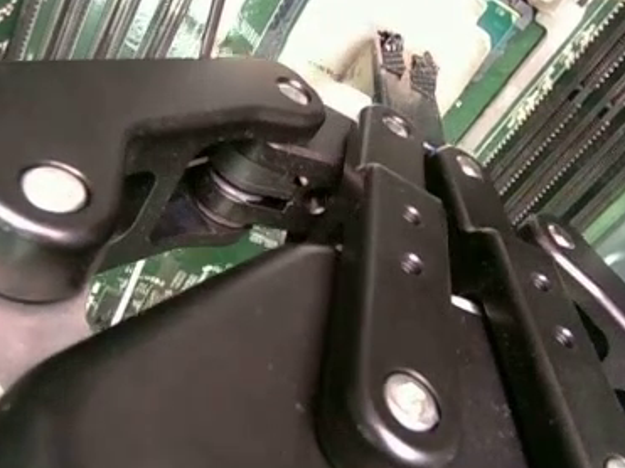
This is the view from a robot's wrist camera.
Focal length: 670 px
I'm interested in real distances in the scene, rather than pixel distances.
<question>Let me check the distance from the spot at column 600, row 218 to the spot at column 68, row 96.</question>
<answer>Around 0.155 m</answer>
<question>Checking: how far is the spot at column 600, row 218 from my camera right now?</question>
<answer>Around 0.189 m</answer>
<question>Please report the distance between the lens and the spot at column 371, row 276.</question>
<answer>Around 0.082 m</answer>
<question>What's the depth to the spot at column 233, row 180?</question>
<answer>Around 0.116 m</answer>
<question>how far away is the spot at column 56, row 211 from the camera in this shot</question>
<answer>Around 0.072 m</answer>
